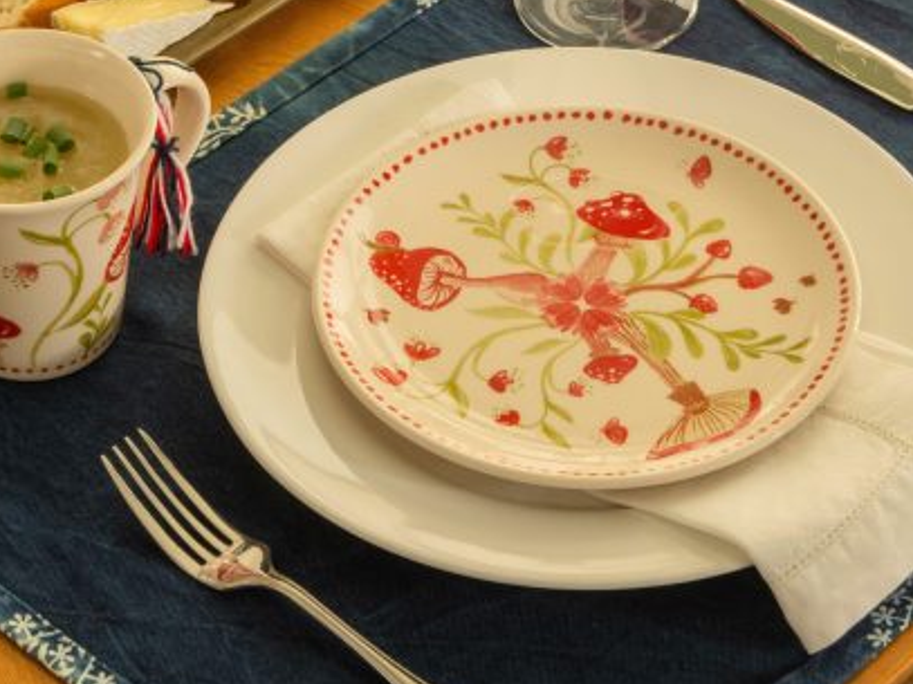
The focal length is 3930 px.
So how long's the mushroom-patterned dessert plate at (584,297)?
A) 0.19 metres
B) 0.12 metres
A) 0.19 metres
